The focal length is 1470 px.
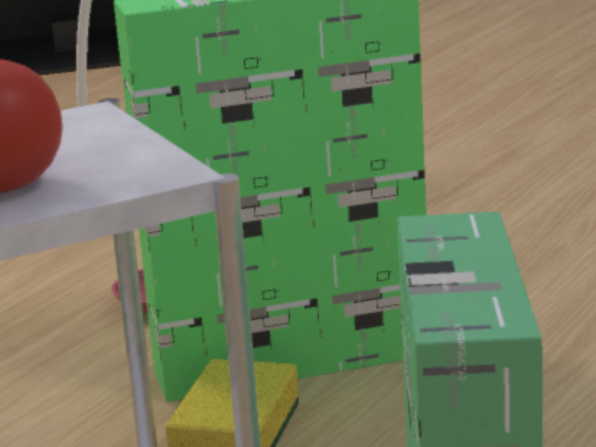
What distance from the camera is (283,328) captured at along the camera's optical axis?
1.109 metres

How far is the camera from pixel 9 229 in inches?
27.53

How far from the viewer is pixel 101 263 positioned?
4.506 feet

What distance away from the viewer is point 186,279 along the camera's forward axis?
1075 millimetres

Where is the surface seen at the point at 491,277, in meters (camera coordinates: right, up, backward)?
(0.102, -0.028, -0.775)

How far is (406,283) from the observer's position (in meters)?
0.780

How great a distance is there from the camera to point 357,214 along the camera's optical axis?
1.093 m

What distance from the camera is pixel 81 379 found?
3.769ft

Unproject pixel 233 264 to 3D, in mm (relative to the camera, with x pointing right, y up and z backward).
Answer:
(-33, -21, -754)

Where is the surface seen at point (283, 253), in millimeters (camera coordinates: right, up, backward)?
(-11, -22, -1088)

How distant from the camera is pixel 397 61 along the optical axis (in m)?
1.060

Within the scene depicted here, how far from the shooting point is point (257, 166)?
1.059m
